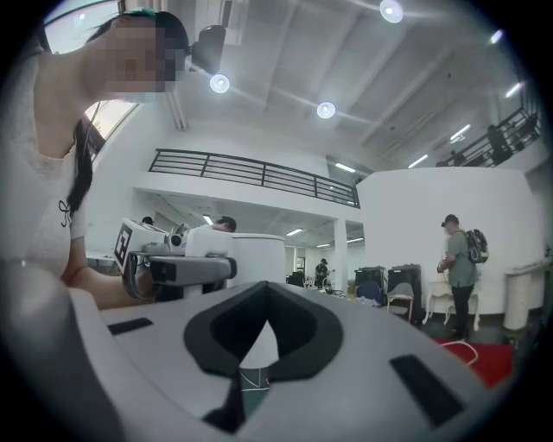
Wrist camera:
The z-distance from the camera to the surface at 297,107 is 3.20 m.
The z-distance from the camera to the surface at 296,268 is 5.00 m.
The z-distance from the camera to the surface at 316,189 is 3.39 m.
